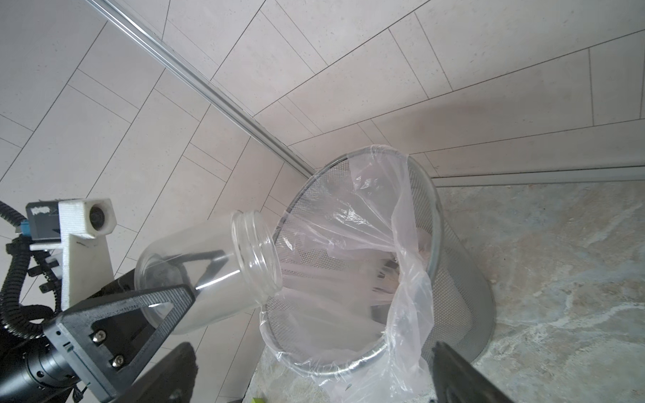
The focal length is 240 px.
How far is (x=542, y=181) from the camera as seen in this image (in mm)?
434

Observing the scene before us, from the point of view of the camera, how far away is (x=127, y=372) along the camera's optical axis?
0.175 meters

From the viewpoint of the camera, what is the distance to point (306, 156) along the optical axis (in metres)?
0.786

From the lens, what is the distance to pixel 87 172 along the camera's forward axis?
1.691 feet

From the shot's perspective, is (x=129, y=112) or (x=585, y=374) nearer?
(x=585, y=374)

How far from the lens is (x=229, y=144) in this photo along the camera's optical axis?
0.700 m

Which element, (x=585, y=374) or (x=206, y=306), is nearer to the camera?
(x=206, y=306)

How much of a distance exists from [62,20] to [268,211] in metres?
0.599

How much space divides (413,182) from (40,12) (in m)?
0.763

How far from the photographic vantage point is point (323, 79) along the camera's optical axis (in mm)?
478

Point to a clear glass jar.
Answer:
(205, 271)

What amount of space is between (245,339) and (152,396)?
783 millimetres

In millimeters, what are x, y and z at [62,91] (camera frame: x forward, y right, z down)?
(489, -549, -218)

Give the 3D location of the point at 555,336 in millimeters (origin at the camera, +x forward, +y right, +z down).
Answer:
(331, 311, 169)

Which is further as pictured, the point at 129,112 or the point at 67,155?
the point at 129,112

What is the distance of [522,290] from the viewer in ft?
1.232

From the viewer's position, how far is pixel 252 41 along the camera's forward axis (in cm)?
46.4

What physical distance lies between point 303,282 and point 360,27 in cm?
36.0
